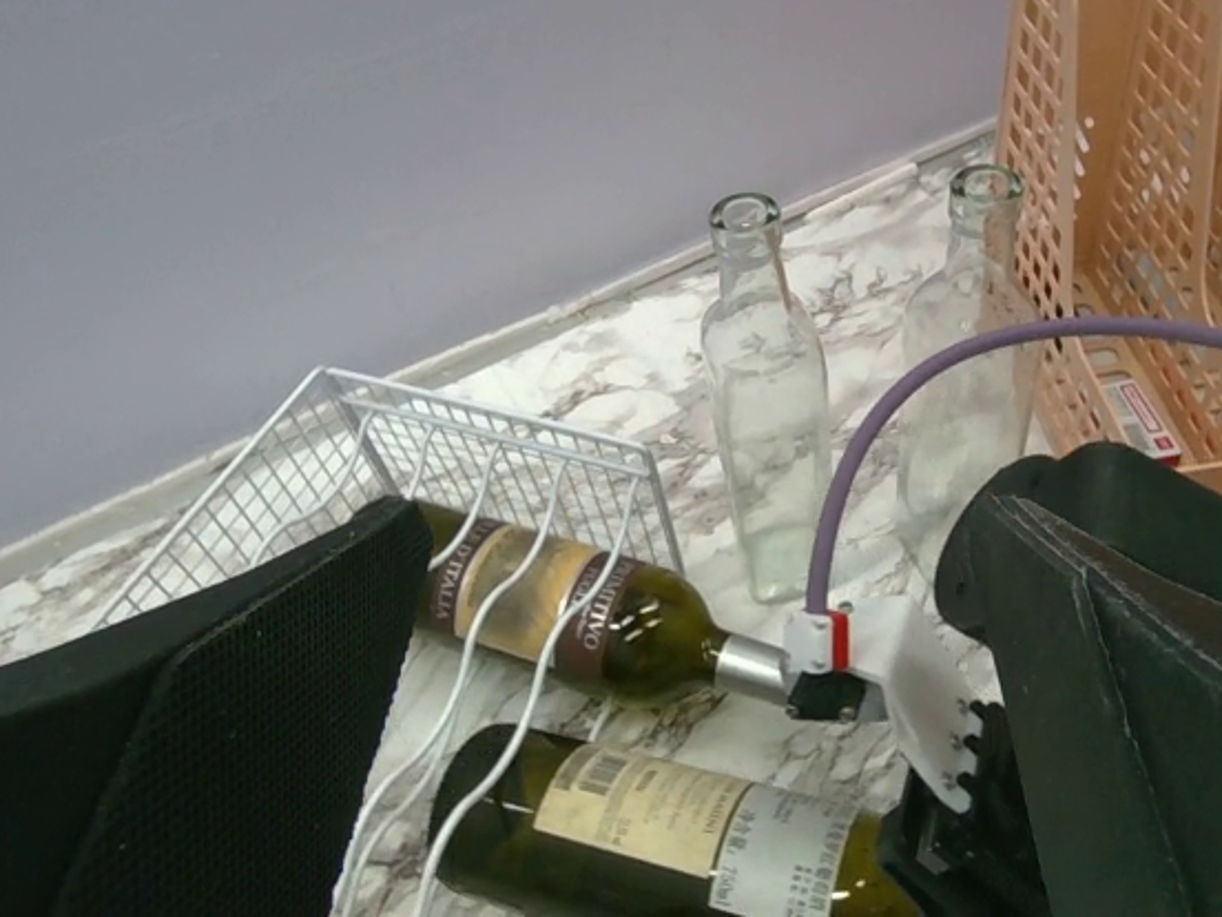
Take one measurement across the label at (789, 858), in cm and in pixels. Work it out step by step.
Real size: about 4.5 cm
Edges: (724, 845), (838, 869)
Apparent size = sqrt((838 - 724)^2 + (869 - 845)^2) = 116 px
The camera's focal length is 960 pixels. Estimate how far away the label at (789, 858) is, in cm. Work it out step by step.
Depth = focal length * real size / apparent size = 960 * 4.5 / 116 = 37.2 cm
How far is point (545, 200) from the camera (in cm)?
70.9
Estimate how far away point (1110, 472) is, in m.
0.249
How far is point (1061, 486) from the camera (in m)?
0.258
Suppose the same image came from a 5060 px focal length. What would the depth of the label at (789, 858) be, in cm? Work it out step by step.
Depth = focal length * real size / apparent size = 5060 * 4.5 / 116 = 196.3 cm
